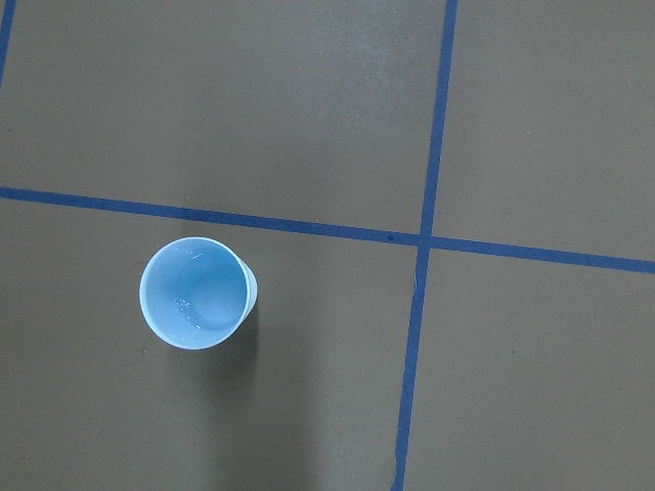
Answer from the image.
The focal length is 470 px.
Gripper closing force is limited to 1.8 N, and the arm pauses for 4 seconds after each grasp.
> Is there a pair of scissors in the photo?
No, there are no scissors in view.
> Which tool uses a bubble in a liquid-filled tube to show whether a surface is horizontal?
A spirit level
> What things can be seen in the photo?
A light blue cup and a grey surface with blue lines
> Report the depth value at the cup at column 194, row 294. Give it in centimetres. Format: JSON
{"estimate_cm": 40.6}
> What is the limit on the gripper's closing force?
1.8 N
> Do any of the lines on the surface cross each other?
Yes, they cross
